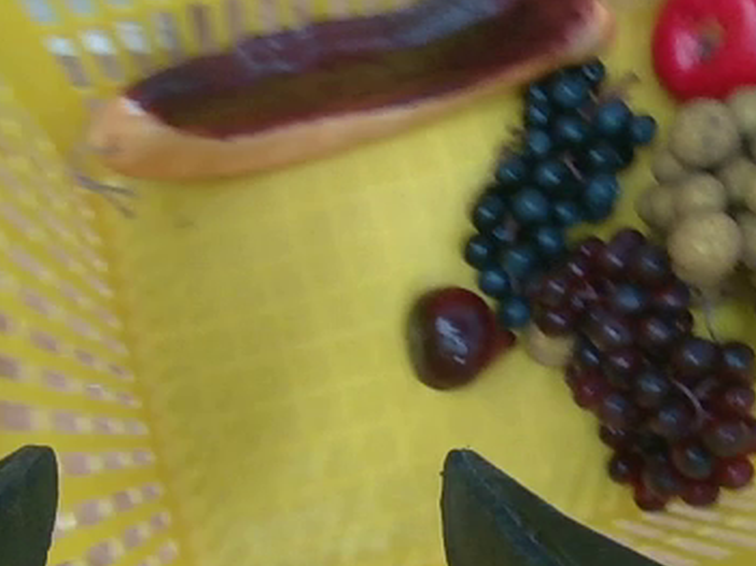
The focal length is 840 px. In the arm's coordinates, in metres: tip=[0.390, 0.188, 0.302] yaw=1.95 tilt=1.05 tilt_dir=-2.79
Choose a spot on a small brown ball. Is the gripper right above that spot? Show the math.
Small brown ball: at (703, 138)
Spot straight below the gripper: (243, 501)
Offset right in the image ≈ 0.199 m
Offset up in the image ≈ 0.153 m
Image right, in the arm's axes = (cos(yaw), sin(yaw)) = (cos(1.95), sin(1.95)) = (-0.370, 0.929)
Image up, in the arm's axes = (-sin(yaw), cos(yaw)) = (-0.929, -0.370)
Move = offset right · image right + offset up · image up = 0.199 · (-0.370, 0.929) + 0.153 · (-0.929, -0.370) = (-0.216, 0.128) m
Target = tip + move = (0.390, 0.188) + (-0.216, 0.128) = (0.174, 0.316) m
Distance to move = √((-0.216)² + 0.128²) = 0.251 m
Lined up (within 0.02 m)? 0.251 ≥ 0.02, so no
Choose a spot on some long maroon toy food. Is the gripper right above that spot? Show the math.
Long maroon toy food: at (324, 87)
Spot straight below the gripper: (243, 501)
Offset right in the image ≈ 0.036 m
Offset up in the image ≈ 0.187 m
Image right, in the arm's axes = (cos(yaw), sin(yaw)) = (cos(1.95), sin(1.95)) = (-0.370, 0.929)
Image up, in the arm's axes = (-sin(yaw), cos(yaw)) = (-0.929, -0.370)
Move = offset right · image right + offset up · image up = 0.036 · (-0.370, 0.929) + 0.187 · (-0.929, -0.370) = (-0.187, -0.036) m
Target = tip + move = (0.390, 0.188) + (-0.187, -0.036) = (0.203, 0.152) m
Distance to move = √((-0.187)² + (-0.036)²) = 0.190 m
Lined up (within 0.02 m)? 0.190 ≥ 0.02, so no
